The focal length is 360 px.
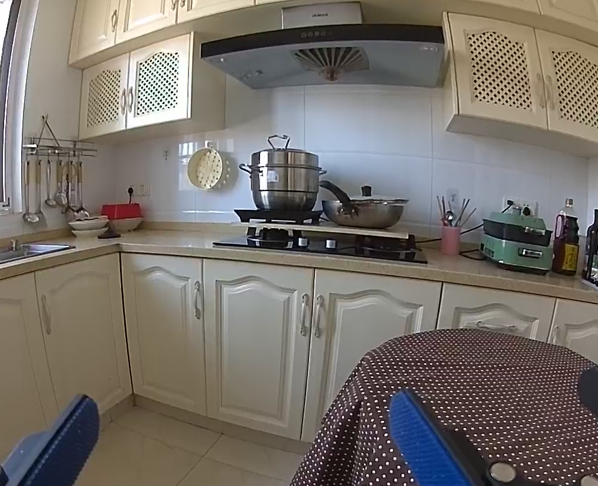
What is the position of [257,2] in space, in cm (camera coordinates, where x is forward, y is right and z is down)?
(126.2, -12.5, -100.1)

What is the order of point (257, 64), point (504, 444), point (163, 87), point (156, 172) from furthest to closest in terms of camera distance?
point (156, 172) → point (163, 87) → point (257, 64) → point (504, 444)

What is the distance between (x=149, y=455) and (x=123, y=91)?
5.715 feet

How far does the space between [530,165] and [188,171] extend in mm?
1719

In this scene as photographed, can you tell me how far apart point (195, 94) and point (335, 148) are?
69.7cm

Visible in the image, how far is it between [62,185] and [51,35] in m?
0.907

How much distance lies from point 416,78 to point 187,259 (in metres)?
1.237

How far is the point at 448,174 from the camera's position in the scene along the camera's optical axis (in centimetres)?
154.5

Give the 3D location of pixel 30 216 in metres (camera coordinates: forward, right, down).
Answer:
(1.448, -1.310, -0.182)

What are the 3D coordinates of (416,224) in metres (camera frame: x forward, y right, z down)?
(1.607, 0.536, -0.095)

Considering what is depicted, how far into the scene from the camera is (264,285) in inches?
48.40

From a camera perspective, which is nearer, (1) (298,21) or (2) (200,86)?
(1) (298,21)

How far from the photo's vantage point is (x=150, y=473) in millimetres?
1055

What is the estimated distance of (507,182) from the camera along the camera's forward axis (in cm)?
146.6

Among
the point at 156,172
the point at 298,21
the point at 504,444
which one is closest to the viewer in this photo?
the point at 504,444

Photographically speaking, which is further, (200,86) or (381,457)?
(200,86)

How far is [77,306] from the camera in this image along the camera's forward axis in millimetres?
1170

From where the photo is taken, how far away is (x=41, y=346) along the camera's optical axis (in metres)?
0.989

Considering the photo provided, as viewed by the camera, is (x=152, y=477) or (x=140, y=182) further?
(x=140, y=182)

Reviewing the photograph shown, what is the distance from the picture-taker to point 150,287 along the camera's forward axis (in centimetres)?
137.3

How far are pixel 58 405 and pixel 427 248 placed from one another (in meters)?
1.643

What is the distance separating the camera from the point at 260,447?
51.39 inches

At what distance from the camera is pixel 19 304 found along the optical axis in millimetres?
906
